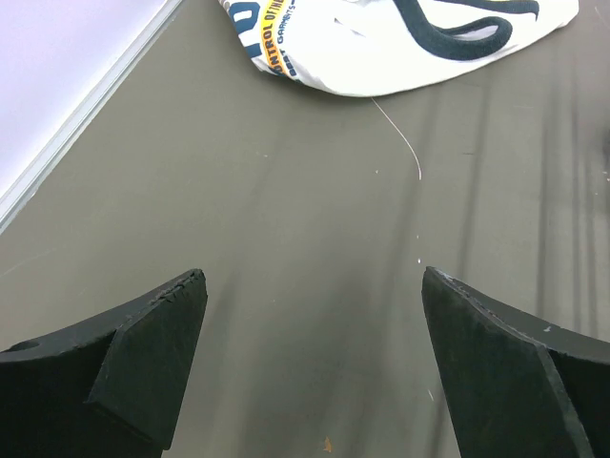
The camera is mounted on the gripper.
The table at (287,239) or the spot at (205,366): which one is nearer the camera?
The closer one is the spot at (205,366).
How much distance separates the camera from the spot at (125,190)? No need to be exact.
The camera is 24 cm from the spot at (125,190).
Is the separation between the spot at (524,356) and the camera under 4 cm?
no
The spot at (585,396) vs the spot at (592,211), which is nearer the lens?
The spot at (585,396) sits closer.
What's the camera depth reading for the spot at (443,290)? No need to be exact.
Roughly 12 cm from the viewpoint.
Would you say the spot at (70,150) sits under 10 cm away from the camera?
no
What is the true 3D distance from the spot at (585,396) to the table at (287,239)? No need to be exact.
The distance is about 17 cm.
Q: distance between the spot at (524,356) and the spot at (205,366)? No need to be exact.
Best guess: 15 cm.
